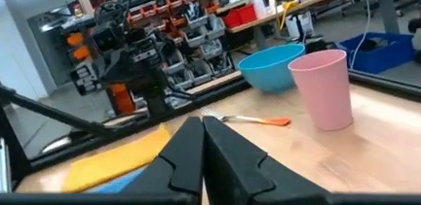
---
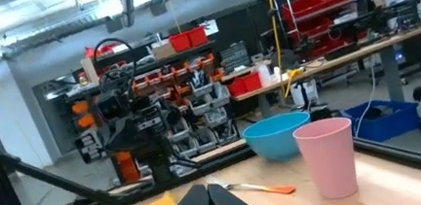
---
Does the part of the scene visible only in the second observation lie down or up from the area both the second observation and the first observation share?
up

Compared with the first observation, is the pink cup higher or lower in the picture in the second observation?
lower

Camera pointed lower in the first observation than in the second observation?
yes

